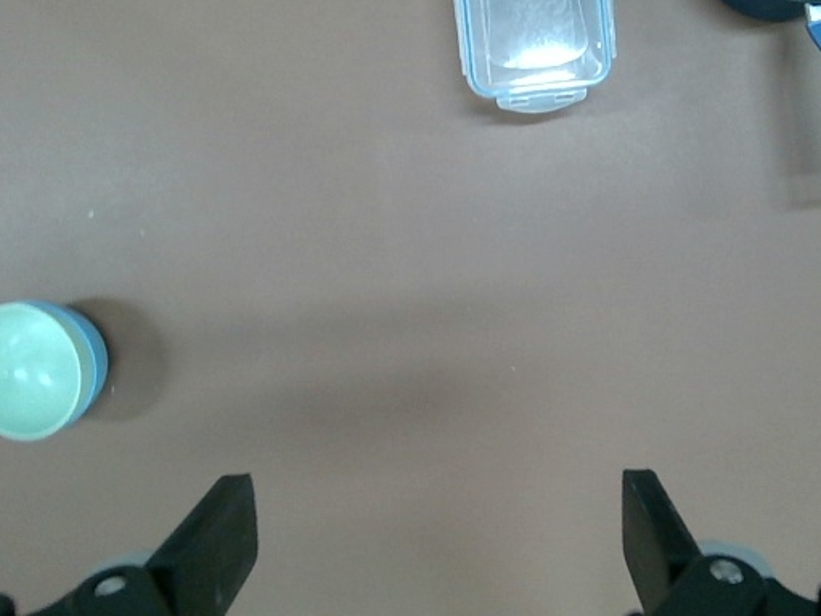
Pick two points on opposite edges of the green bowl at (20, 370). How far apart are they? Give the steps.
Physical span ≈ 14.0 cm
Edge pixels: (36, 301), (36, 439)
Span in pixels = 439 - 301 = 138 px
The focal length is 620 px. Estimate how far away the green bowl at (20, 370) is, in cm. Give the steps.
Distance = focal length × physical span / span in pixels = 620 × 14.0 / 138 = 62.9 cm
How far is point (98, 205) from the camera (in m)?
0.659
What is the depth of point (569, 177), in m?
0.635
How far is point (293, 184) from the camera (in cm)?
64.8
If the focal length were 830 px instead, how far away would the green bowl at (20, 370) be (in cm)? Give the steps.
Distance = focal length × physical span / span in pixels = 830 × 14.0 / 138 = 84.2 cm
